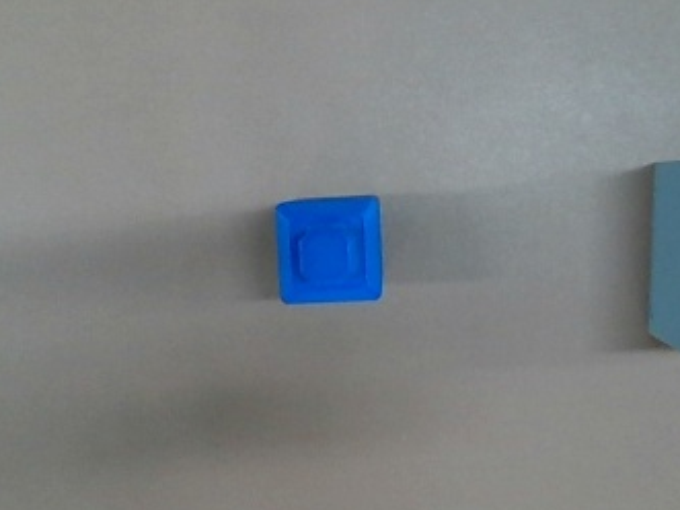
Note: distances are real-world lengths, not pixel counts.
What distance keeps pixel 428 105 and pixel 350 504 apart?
221 millimetres

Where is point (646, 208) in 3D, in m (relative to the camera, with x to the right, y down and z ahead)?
(0.160, -0.024, 0.412)

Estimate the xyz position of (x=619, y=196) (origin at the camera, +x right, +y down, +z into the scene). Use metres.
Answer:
(0.146, -0.030, 0.413)

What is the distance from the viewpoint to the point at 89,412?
1.440 feet

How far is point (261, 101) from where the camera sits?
41.9cm

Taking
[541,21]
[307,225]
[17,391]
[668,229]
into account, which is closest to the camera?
[307,225]

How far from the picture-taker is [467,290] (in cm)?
42.2

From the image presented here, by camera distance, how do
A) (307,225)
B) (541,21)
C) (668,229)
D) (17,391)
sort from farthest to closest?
(17,391) → (541,21) → (668,229) → (307,225)

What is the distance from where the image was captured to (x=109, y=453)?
440 mm

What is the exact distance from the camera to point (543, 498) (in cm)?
42.9

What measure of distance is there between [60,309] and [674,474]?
0.349 metres

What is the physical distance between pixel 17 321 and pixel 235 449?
5.48 inches

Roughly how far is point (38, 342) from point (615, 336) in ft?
1.033

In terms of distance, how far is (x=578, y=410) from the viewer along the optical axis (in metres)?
0.424

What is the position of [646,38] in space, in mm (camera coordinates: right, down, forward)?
(155, -110, 405)

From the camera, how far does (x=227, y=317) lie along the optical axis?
0.430m

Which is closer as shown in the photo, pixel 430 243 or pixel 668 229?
pixel 668 229

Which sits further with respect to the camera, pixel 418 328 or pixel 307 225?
pixel 418 328

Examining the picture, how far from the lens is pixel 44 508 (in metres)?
0.445

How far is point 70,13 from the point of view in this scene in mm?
420

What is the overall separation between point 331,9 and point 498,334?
19.0 cm

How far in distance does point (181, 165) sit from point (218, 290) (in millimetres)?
69
